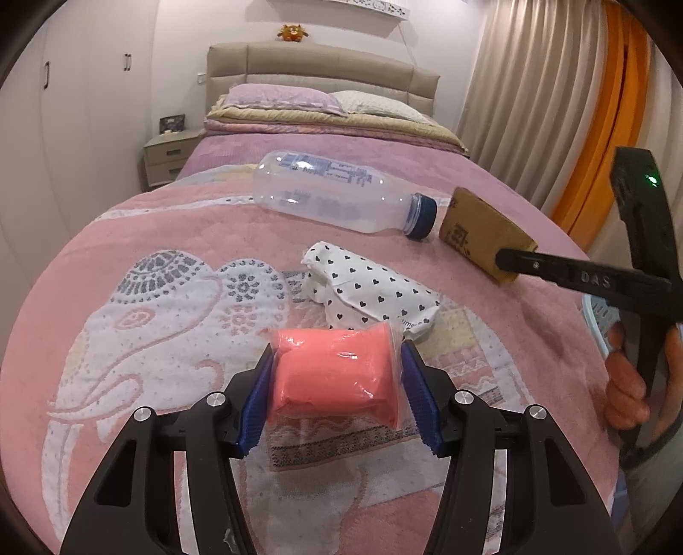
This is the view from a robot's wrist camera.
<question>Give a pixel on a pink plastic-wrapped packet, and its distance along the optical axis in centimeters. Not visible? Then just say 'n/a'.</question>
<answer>(335, 376), 10 cm</answer>
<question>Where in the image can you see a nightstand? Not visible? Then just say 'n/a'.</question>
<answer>(167, 162)</answer>
